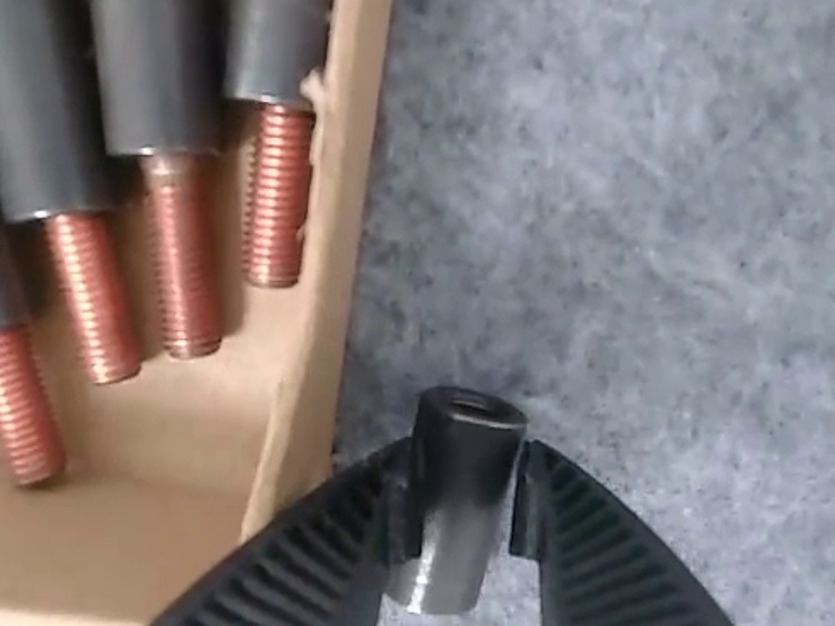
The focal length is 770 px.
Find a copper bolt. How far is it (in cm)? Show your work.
Location: (276, 215)
Edges: (268, 286), (288, 108)
Apparent span = sqrt((288 - 268)**2 + (286 - 108)**2) = 179 px
True span ~ 2.8 cm
Depth = focal length * true span / apparent span = 770 * 2.8 / 179 = 12.0 cm
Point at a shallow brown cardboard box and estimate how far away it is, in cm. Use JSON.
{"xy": [189, 453], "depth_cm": 14.2}
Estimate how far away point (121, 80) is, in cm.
11.4
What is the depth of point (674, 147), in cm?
12.8
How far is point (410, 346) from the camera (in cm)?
13.6
